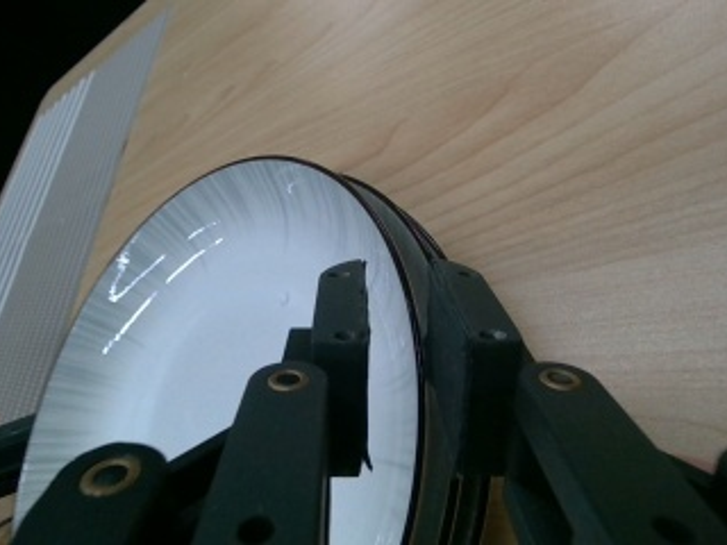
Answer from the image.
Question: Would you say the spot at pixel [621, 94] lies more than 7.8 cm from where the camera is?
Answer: yes

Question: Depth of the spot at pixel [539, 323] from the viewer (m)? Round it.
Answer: 0.15 m

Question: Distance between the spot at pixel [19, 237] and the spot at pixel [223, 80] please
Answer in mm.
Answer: 327 mm

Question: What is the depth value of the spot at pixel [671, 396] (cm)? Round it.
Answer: 12 cm

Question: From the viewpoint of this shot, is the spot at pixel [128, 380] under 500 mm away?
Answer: yes

